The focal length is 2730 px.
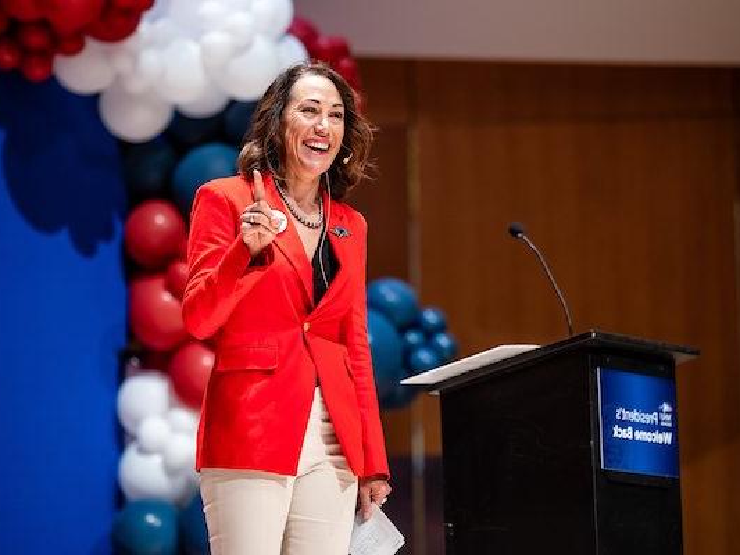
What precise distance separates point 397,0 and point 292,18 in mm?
2928

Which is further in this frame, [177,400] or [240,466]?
[177,400]

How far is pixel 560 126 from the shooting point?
14.9 meters

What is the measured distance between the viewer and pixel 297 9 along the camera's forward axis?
1378cm

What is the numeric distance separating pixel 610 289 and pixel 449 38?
5.77 ft

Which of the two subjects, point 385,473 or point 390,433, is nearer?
point 385,473

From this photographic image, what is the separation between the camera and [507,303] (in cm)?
1475

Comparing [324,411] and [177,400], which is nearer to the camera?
[324,411]

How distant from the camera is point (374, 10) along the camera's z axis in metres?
13.8

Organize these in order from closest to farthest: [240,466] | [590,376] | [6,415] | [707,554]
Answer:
1. [240,466]
2. [590,376]
3. [6,415]
4. [707,554]

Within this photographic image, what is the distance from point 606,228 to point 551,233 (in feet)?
0.98

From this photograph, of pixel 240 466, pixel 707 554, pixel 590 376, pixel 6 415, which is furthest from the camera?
pixel 707 554

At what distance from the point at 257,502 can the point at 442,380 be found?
149 centimetres

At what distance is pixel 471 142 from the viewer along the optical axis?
14856 millimetres

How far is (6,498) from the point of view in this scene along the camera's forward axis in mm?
9265

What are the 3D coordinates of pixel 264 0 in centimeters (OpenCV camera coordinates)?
(-39, -102, 1004)

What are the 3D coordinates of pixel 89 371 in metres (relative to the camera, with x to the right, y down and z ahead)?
(-1.02, 0.34, 9.88)

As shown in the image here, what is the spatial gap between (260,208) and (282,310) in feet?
1.24

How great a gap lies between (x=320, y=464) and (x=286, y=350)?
8.8 inches

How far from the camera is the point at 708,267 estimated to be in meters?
14.7

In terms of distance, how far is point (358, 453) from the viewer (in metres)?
5.18

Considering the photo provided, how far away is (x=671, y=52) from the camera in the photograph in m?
14.0

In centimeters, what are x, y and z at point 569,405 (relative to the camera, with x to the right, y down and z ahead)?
(44, 28, 605)
